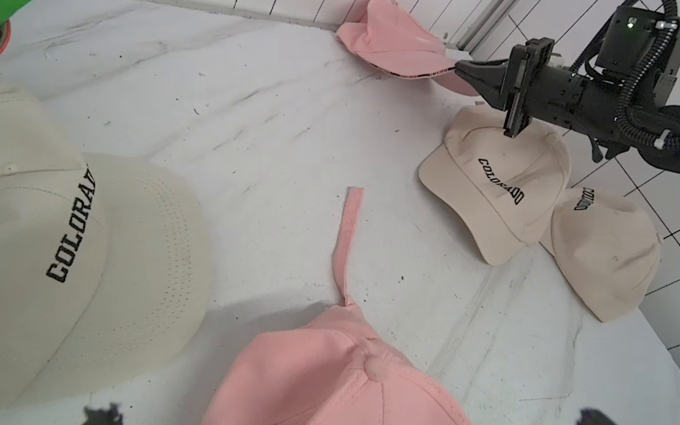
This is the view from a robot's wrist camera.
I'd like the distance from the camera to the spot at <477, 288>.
0.534 m
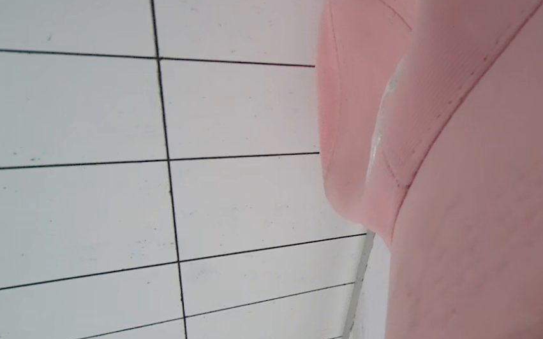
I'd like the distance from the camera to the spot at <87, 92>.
0.252 m
